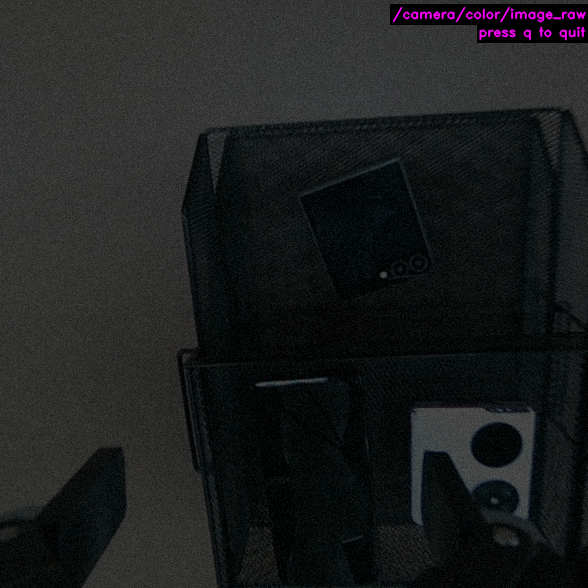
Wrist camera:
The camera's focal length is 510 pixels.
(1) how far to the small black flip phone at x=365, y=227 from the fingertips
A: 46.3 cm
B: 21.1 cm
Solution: B
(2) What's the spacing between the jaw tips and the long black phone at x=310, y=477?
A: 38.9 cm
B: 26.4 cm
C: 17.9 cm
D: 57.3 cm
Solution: C
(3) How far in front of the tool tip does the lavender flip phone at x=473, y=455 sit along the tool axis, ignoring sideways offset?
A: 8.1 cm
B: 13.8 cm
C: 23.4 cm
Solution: B
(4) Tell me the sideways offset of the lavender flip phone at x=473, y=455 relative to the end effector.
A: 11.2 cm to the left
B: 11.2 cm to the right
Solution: B
